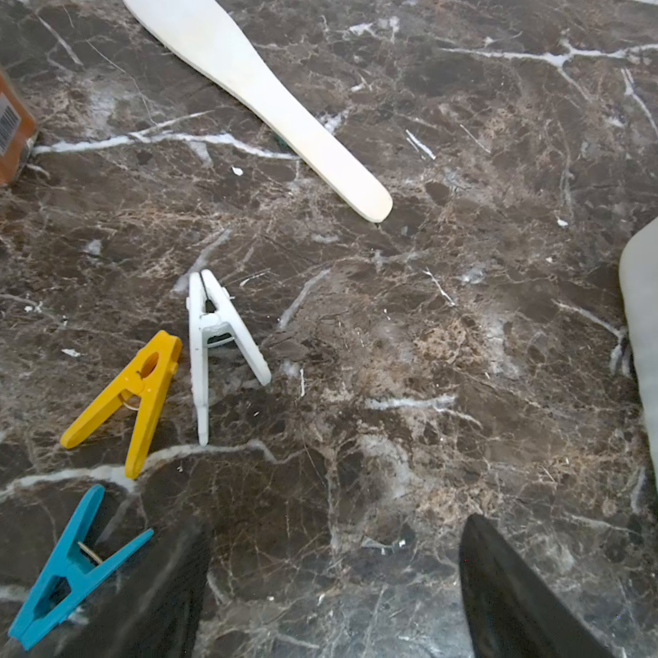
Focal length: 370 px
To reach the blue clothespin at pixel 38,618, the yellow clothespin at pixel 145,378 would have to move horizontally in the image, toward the left.
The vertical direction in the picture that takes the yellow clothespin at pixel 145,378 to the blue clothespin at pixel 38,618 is down.
